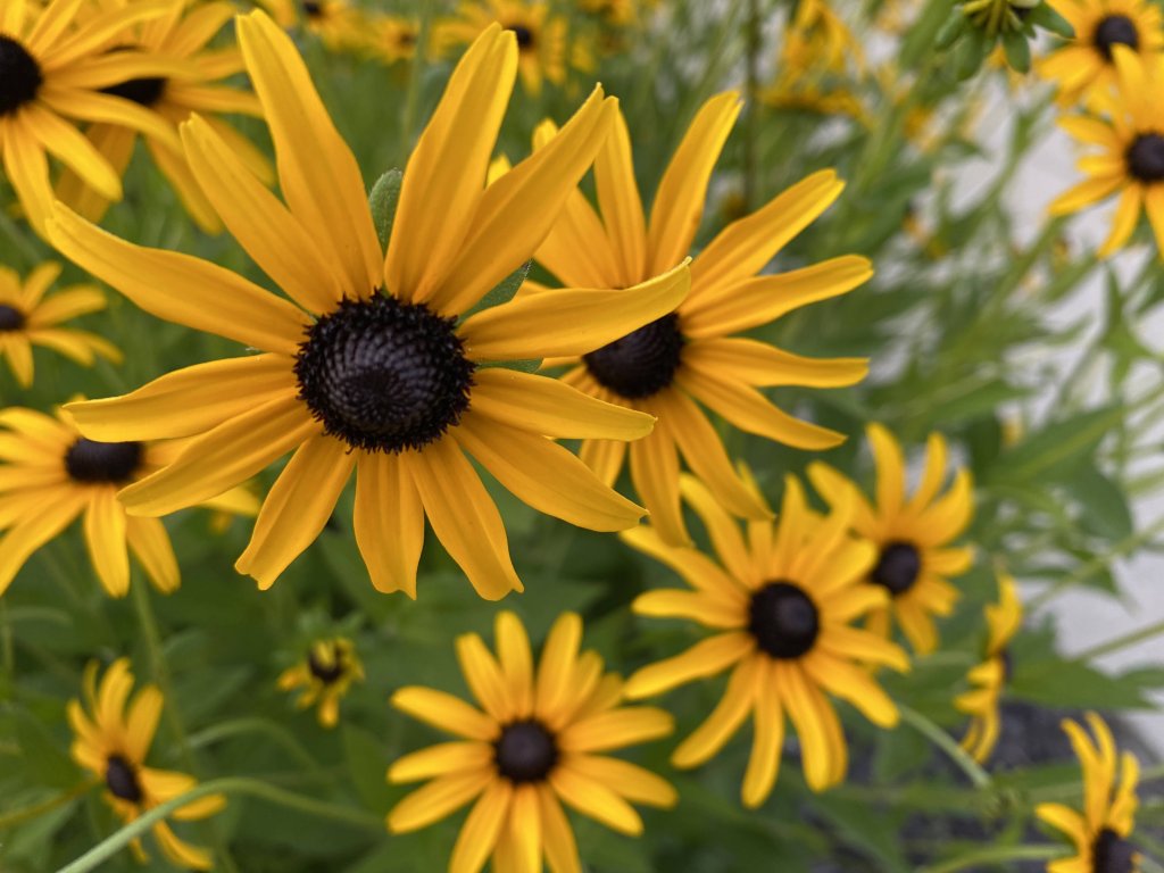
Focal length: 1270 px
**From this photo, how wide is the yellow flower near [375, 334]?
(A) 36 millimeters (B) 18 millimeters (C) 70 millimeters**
C

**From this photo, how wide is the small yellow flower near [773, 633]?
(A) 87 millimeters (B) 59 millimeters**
B

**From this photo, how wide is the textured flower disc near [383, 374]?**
19 millimeters

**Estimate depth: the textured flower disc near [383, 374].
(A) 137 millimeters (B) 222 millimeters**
A

